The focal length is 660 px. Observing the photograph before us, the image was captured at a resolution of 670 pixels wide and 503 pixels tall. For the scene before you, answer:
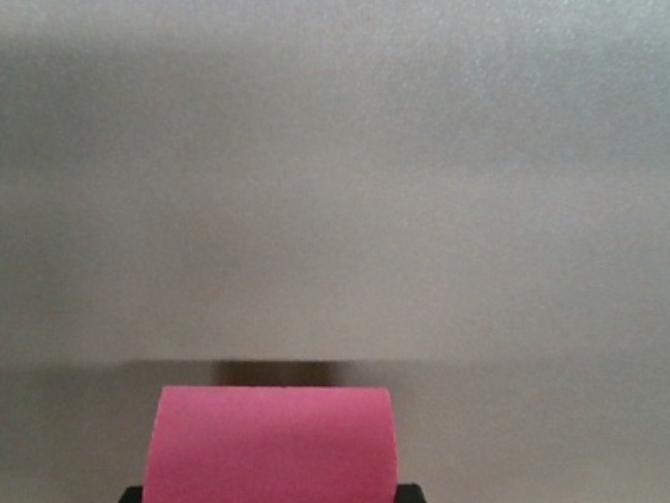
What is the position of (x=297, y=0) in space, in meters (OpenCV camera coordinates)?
(-0.009, -0.061, 0.160)

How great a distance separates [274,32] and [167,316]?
8.2 centimetres

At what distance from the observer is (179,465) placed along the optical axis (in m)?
0.14

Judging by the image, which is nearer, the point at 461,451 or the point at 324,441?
the point at 324,441

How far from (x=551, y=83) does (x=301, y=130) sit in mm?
65

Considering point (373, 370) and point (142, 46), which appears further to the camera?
point (373, 370)

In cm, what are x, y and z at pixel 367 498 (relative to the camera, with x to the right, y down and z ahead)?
(0.7, 5.3, 13.8)

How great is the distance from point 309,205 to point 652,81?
0.09 metres

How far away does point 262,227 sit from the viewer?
176mm

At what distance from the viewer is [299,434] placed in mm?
151

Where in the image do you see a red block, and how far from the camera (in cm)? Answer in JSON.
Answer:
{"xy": [267, 498], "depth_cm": 13.6}

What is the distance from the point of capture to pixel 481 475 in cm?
20.6

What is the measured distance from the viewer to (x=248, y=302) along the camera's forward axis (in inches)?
7.19

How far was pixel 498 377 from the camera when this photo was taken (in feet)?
0.64

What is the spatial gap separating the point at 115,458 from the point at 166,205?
82mm

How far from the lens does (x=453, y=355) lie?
19.2 cm

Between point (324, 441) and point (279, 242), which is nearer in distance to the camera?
point (324, 441)

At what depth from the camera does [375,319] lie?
0.19 metres
